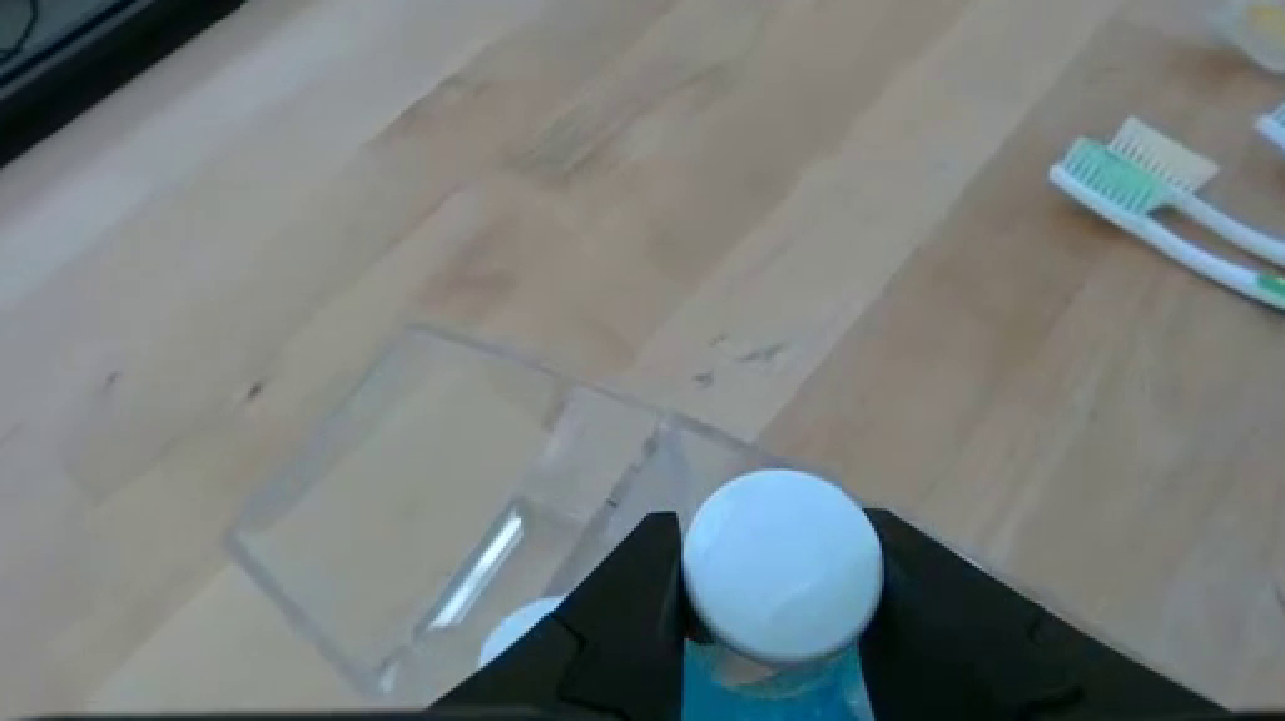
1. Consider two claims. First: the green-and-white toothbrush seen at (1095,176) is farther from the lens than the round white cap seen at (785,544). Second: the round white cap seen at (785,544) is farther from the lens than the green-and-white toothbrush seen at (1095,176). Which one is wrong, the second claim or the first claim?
The second claim.
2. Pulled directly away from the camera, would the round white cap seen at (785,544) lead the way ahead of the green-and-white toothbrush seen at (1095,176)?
No.
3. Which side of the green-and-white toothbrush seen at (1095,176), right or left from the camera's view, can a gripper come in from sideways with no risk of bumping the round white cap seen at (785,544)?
Right.
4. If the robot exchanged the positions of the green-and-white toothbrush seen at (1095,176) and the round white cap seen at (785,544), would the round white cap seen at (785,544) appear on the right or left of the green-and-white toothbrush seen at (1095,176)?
Right.
